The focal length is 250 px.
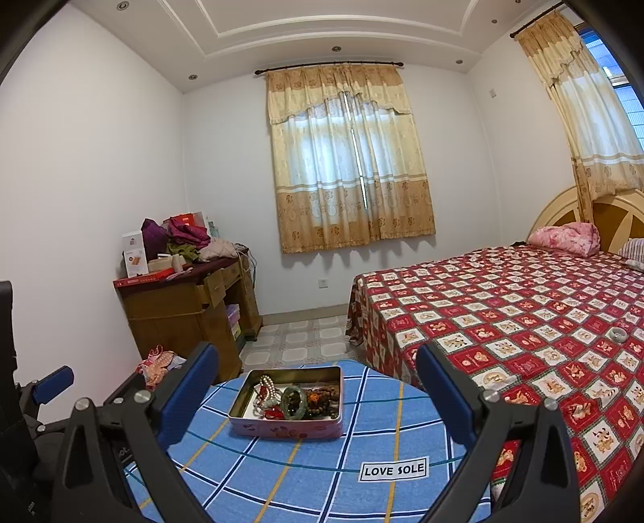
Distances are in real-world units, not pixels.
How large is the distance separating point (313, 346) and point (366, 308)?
2.791 feet

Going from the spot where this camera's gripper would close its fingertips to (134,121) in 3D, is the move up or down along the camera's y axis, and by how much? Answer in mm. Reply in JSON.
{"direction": "up", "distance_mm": 1191}

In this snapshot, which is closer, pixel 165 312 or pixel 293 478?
pixel 293 478

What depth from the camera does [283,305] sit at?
2.421m

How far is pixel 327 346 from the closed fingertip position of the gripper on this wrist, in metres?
1.805

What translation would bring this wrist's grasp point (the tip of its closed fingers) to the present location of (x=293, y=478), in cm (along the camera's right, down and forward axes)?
(-3.1, 25.7, 13.5)

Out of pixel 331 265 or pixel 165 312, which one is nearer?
pixel 165 312

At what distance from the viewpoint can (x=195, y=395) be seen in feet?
0.290

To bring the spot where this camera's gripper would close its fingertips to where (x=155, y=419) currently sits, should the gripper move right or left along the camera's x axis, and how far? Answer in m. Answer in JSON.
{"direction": "left", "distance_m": 0.057}

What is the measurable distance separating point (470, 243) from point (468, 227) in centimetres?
17.6

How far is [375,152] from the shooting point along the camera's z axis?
6.756ft

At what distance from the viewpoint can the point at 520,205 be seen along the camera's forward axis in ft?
5.881

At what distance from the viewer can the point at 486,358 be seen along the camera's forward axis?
0.431 meters

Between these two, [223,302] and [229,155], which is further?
[229,155]

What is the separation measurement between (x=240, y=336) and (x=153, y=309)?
935mm

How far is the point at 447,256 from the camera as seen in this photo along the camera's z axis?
229.7cm

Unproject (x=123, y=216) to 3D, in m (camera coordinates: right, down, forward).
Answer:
(-1.243, -0.381, 1.225)

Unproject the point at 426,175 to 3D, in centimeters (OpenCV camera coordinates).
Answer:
(109.2, -96.5, 209.2)

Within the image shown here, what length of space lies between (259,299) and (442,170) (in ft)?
7.450

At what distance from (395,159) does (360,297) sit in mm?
1504

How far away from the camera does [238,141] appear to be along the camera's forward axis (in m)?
2.072

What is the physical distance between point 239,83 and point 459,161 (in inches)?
97.37

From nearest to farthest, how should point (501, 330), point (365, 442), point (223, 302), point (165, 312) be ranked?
point (365, 442)
point (501, 330)
point (165, 312)
point (223, 302)

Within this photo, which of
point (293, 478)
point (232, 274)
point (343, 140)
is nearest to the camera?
point (293, 478)

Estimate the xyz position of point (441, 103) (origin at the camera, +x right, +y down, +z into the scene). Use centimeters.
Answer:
(139.3, -187.6, 195.5)

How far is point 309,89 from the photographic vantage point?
1938 millimetres

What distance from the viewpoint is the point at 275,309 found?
7.961 ft
